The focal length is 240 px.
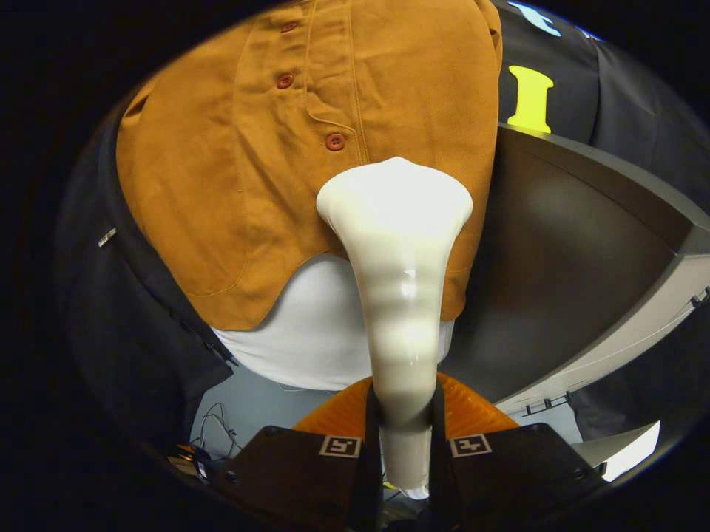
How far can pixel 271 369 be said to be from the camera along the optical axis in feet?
1.057

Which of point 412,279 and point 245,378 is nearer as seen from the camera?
point 412,279

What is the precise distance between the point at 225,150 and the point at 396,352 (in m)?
0.221

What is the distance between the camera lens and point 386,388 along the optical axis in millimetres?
106

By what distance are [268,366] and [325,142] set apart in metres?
0.333

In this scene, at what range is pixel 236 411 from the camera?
91.2 cm

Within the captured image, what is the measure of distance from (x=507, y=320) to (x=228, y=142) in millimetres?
311

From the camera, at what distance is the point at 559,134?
0.464 meters

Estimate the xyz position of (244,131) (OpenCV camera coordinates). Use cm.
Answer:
(-10.2, -12.8, 15.8)

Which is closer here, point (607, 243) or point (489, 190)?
point (607, 243)

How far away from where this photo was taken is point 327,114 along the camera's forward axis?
0.152m

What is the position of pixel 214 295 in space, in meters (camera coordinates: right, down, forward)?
(-0.172, 0.037, 0.255)

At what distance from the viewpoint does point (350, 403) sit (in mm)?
105

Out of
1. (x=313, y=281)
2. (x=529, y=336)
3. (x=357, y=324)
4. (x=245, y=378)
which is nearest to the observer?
(x=529, y=336)

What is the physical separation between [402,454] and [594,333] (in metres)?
0.135

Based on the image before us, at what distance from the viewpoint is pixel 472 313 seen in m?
0.278

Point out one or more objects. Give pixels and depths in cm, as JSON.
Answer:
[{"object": "grey angled panel", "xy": [594, 273], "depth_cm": 7.5}, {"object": "white underlayer", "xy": [313, 332], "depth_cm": 27.4}, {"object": "brown buttoned shirt", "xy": [262, 170], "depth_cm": 17.9}, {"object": "white garment steamer", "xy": [399, 273], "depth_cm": 11.7}]

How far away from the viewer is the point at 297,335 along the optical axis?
28.0 cm
